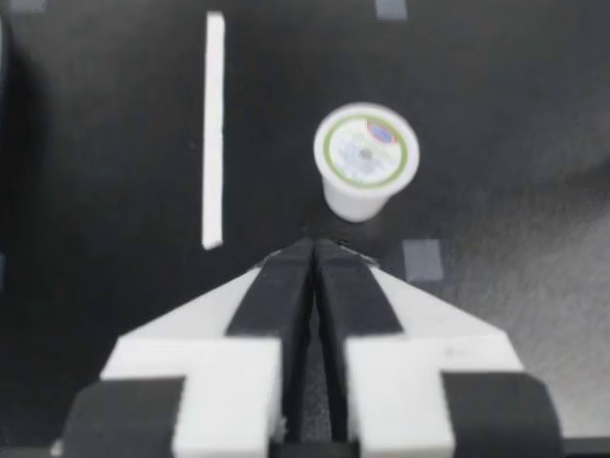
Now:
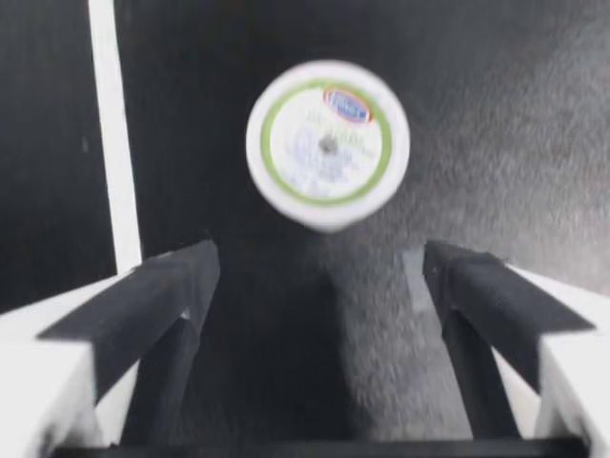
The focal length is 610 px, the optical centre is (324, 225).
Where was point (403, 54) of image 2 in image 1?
[414, 120]
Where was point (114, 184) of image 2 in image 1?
[209, 173]
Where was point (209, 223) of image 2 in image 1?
[271, 207]
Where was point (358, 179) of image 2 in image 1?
[383, 175]
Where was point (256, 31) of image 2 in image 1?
[318, 92]
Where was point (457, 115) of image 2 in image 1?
[447, 162]
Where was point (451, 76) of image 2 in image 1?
[444, 138]
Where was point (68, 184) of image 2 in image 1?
[177, 169]
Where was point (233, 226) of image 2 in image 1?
[287, 211]
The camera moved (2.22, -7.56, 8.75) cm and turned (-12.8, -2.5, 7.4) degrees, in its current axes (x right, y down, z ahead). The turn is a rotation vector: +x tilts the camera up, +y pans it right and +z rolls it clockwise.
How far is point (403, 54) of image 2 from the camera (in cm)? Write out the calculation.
Same point in image 1: (414, 120)
Lens distortion: small
Without the rotation = (414, 120) rotated by (12.8, 2.5, -7.4) degrees = (424, -43)
Parallax in y = -43 - 54 = -97 px
Pixels from centre = -43 - 225 = -268 px
Depth = (focal length * move down - pixels from centre * move ahead) / parallax = (610 * (-7.56) - (-268) * 8.75) / (-97) = (-4611.6 - (-2345)) / (-97) = -2266.6 / (-97) = 23.4 cm
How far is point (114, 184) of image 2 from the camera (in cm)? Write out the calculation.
Same point in image 1: (209, 173)
Lens distortion: small
Without the rotation = (209, 173) rotated by (12.8, 2.5, -7.4) degrees = (217, 46)
Parallax in y = 46 - 184 = -138 px
Pixels from centre = 46 - 225 = -179 px
Depth = (focal length * move down - pixels from centre * move ahead) / parallax = (610 * (-7.56) - (-179) * 8.75) / (-138) = (-4611.6 - (-1566.25)) / (-138) = -3045.35 / (-138) = 22.1 cm
